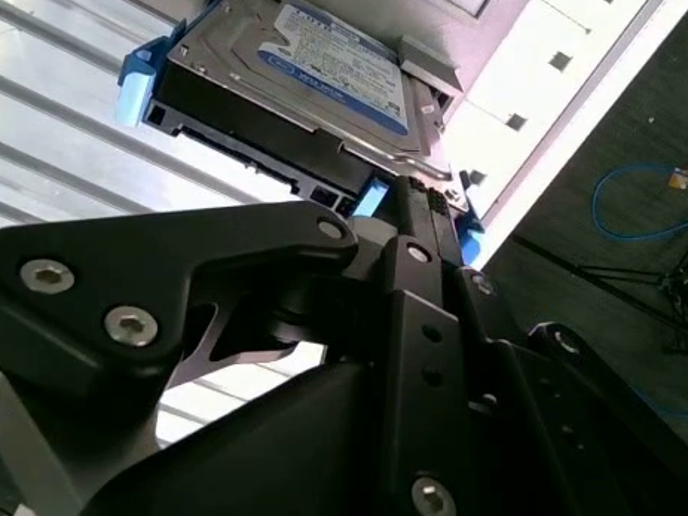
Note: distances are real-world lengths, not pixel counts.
- point-to-point distance the point at (x=421, y=421)–the point at (x=479, y=6): 25.6 cm
- the point at (x=398, y=161) ↔ the point at (x=360, y=247) distance: 6.7 cm
- disk visible: 1
